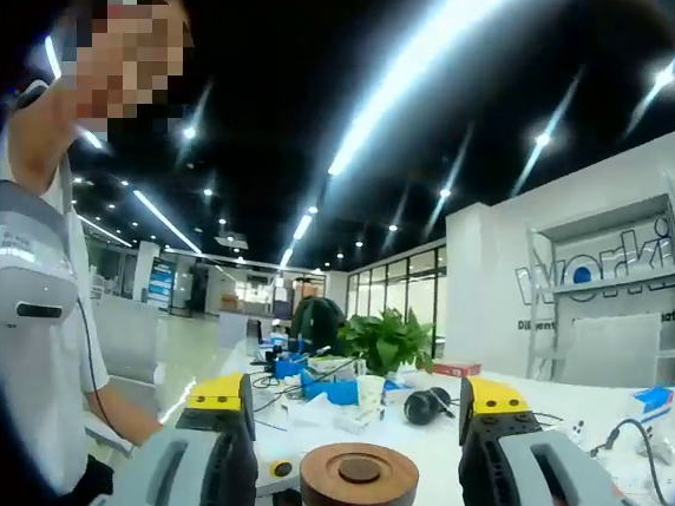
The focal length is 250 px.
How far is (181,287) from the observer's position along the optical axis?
16.366ft

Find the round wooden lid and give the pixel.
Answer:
[360, 484]

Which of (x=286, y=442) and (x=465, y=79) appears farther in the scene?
(x=465, y=79)

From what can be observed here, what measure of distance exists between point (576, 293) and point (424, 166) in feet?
7.166

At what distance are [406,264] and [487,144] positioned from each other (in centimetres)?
338.4

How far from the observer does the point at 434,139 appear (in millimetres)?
2268

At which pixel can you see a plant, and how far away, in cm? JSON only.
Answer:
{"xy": [387, 340], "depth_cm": 78.0}

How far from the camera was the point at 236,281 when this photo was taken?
17.129 feet

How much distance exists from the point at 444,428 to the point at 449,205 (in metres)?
3.393

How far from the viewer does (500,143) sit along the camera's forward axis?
6.621ft

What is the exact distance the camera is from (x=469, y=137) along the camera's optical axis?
2.105m

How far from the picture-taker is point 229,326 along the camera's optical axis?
153.76 inches

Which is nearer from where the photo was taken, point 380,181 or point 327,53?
point 327,53

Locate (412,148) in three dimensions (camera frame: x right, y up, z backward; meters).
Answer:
(0.782, 1.139, -2.454)

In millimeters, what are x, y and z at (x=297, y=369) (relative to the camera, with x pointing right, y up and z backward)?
(-147, -411, -817)

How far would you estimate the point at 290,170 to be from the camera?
10.120 feet

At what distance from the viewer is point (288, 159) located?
9.479ft

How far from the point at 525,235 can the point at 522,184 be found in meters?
0.671

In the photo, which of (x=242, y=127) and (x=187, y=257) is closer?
(x=242, y=127)
